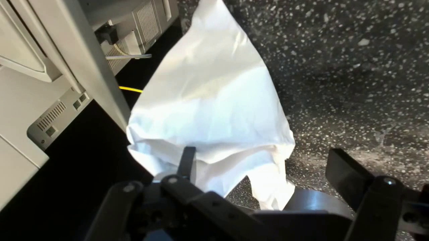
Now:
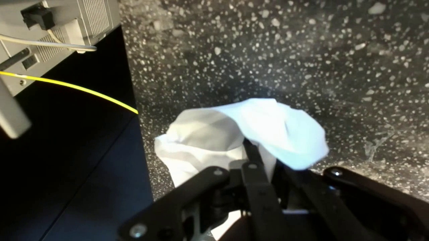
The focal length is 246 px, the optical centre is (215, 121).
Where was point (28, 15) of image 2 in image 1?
[99, 34]
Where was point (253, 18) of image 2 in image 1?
[277, 50]
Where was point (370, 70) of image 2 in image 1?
[367, 80]
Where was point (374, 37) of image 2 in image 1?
[365, 59]
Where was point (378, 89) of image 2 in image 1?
[376, 93]
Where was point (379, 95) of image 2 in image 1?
[378, 97]
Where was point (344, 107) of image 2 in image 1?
[352, 106]
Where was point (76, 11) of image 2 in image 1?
[132, 24]
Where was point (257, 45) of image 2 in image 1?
[281, 67]
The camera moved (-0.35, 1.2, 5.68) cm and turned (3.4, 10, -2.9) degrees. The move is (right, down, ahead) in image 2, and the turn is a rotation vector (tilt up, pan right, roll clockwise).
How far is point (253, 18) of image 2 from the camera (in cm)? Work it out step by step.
Match in image 1: (277, 50)
Lens distortion: small
Corrected for the turn = (277, 50) rotated by (-3.4, -10, 2.9) degrees = (235, 69)
Disparity in y = 69 - 18 = 51 px
Pixels from centre = 69 - 121 = -52 px
Depth = (focal length × move down - pixels from centre × move ahead) / disparity = (246 × 1.2 - (-52) × 5.68) / 51 = (295.2 - (-295.36)) / 51 = 590.56 / 51 = 11.6 cm
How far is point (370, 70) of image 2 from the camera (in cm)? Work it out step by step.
Match in image 1: (367, 80)
Lens distortion: small
Corrected for the turn = (367, 80) rotated by (-3.4, -10, 2.9) degrees = (313, 104)
Disparity in x = 313 - 370 = -57 px
Pixels from centre = 313 - 215 = 98 px
Depth = (focal length × move right - pixels from centre × move ahead) / disparity = (246 × (-0.35) - 98 × 5.68) / (-57) = (-86.1 - 556.64) / (-57) = -642.74 / (-57) = 11.3 cm
